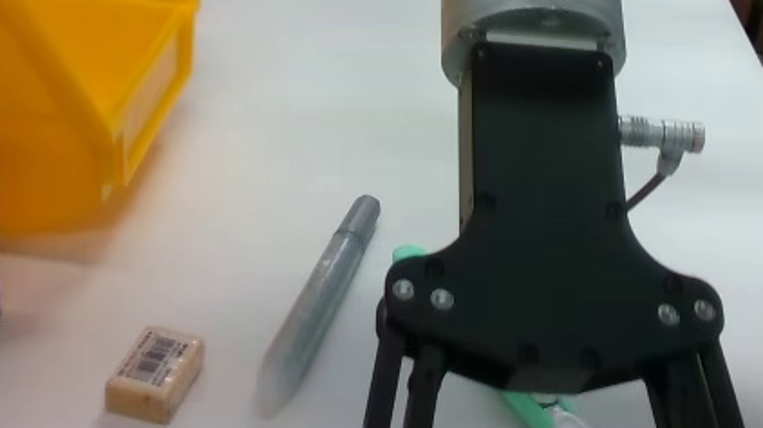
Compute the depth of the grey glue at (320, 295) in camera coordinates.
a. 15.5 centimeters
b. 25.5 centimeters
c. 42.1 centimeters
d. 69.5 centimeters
c.
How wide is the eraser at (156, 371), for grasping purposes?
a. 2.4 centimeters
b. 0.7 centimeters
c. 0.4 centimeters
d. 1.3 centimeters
a.
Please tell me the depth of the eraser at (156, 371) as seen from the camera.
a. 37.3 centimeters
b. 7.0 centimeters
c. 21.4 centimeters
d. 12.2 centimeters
a.
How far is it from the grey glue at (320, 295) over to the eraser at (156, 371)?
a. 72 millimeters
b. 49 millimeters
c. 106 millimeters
a.
